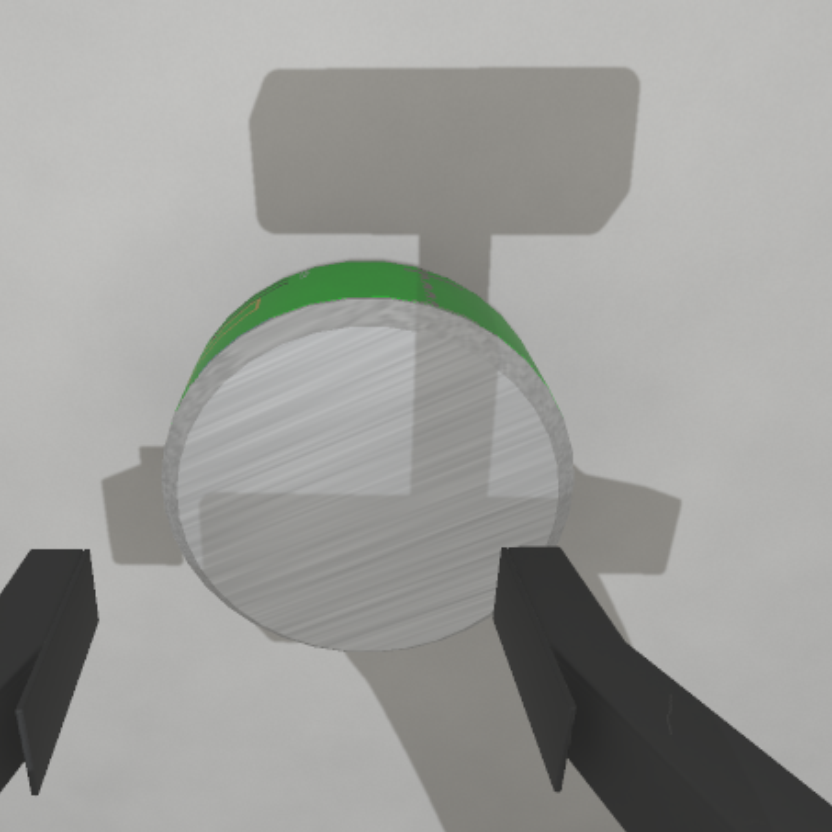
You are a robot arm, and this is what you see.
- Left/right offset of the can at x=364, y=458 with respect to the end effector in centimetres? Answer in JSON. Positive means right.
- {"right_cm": 1.4}
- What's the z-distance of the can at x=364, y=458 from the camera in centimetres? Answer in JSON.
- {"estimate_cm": 15.6}
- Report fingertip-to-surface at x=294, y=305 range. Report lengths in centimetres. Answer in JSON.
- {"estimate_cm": 5.2}
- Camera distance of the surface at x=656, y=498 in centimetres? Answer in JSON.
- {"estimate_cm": 19.7}
